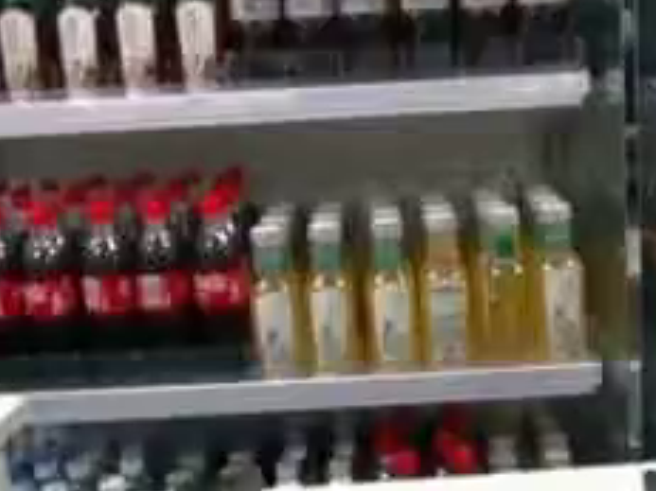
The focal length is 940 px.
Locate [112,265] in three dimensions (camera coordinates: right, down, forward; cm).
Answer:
(-26.7, 2.5, 119.6)

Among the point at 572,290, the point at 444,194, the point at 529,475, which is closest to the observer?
the point at 529,475

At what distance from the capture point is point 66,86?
4.013ft

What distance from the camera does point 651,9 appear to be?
1038 mm

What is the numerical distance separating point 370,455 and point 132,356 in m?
0.351

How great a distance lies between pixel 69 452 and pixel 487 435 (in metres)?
0.596

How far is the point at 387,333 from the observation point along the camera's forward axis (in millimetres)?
1186

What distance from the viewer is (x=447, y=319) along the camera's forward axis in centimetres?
117.9

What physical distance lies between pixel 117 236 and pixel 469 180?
21.64 inches

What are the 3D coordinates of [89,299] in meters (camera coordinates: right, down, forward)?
(-0.296, 0.068, 1.198)

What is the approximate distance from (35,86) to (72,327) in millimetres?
308

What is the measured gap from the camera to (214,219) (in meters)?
1.199

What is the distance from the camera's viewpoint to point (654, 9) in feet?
3.388

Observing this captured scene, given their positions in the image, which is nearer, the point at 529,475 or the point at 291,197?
the point at 529,475

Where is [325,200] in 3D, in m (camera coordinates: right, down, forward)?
(-0.002, -0.066, 1.384)

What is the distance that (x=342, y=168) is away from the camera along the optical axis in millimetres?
1466

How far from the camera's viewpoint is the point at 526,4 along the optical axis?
3.861 feet

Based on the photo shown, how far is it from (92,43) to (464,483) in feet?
2.592

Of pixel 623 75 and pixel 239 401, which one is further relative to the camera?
pixel 239 401

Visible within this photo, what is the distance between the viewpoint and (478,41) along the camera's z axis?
1189 millimetres

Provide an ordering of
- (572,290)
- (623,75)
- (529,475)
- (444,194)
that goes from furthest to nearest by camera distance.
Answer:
1. (444,194)
2. (572,290)
3. (623,75)
4. (529,475)

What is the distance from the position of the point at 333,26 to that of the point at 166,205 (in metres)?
0.313
